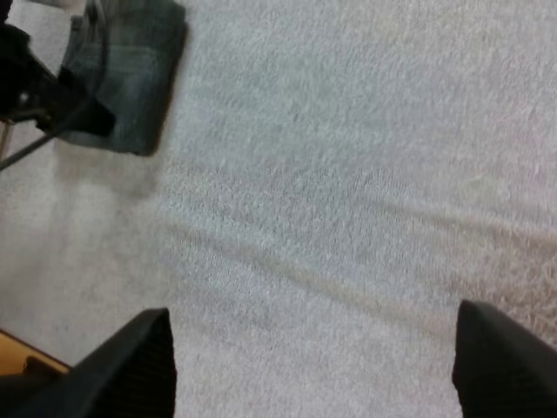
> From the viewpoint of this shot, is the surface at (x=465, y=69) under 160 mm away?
nope
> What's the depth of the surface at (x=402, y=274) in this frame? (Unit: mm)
roughly 379 mm
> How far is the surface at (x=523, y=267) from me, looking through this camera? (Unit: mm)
roughly 341 mm
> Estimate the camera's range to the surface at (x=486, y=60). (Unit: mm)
roughly 370 mm
